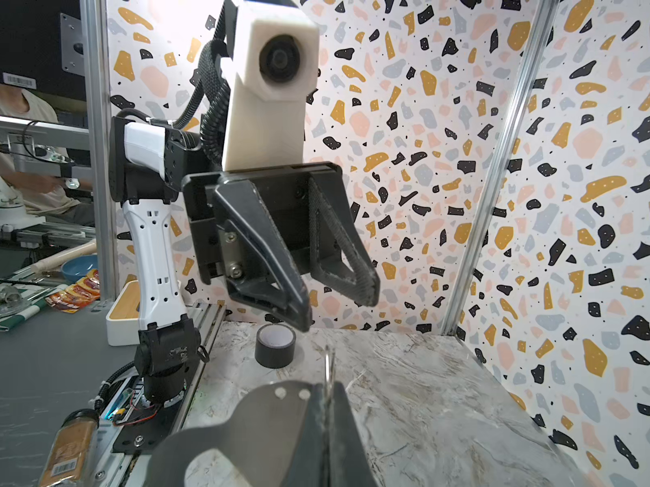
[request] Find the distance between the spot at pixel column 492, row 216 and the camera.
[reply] Roughly 80.9 cm.
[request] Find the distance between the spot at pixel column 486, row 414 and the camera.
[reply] Roughly 59.5 cm.
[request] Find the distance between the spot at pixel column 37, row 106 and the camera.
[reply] Roughly 72.1 cm.
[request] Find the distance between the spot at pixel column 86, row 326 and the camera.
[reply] Roughly 62.9 cm.
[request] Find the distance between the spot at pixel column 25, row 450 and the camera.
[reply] Roughly 39.0 cm.
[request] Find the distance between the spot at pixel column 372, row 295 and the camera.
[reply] Roughly 12.4 cm.
